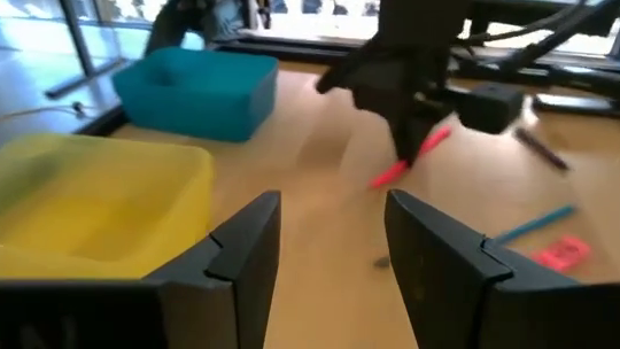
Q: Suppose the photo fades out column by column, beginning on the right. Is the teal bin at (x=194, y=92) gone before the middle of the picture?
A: No.
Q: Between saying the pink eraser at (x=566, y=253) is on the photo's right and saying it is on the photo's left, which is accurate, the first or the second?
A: The first.
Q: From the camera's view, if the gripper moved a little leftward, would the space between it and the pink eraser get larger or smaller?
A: Larger.
